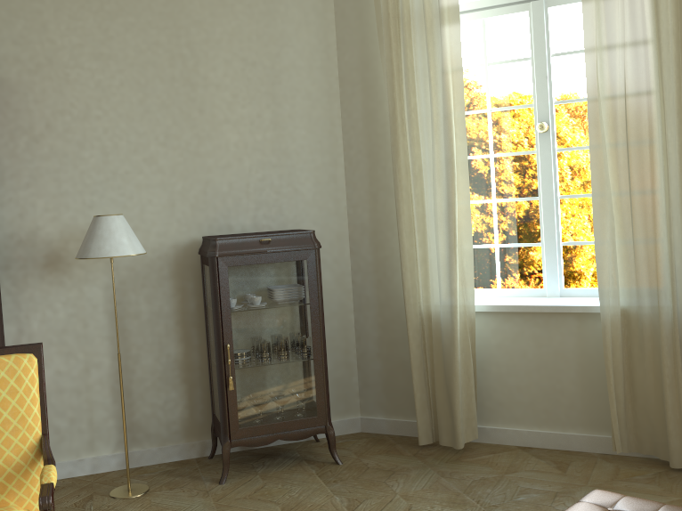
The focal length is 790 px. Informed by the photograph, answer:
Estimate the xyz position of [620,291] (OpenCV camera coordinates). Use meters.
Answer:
(1.55, 0.20, 4.40)

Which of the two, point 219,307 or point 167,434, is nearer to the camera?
point 219,307

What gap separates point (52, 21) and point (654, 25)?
11.1ft

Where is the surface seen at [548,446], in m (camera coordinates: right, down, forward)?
(1.23, 1.13, 4.71)

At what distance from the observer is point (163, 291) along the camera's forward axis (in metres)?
4.88

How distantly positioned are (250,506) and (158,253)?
165 centimetres

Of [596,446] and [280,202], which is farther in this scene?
[280,202]

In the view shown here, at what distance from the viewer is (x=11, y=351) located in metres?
2.91

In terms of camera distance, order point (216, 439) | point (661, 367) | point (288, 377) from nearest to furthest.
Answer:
point (661, 367) < point (288, 377) < point (216, 439)

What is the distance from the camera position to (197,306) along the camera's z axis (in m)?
4.95

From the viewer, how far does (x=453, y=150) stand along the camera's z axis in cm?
457

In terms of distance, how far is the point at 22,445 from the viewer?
2866mm

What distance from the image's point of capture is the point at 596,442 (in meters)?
4.58

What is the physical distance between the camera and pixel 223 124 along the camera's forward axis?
4.94m

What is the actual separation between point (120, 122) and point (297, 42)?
48.7 inches

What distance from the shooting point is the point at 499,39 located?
496 centimetres

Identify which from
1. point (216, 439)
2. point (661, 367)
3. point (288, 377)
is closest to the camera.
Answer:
point (661, 367)

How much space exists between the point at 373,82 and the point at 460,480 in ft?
8.13

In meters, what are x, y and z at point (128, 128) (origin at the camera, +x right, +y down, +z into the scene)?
(-1.29, -0.77, 4.77)

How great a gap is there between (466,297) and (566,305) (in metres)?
0.58

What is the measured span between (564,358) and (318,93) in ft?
7.40

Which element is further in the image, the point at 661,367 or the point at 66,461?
the point at 66,461

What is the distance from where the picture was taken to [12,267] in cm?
461
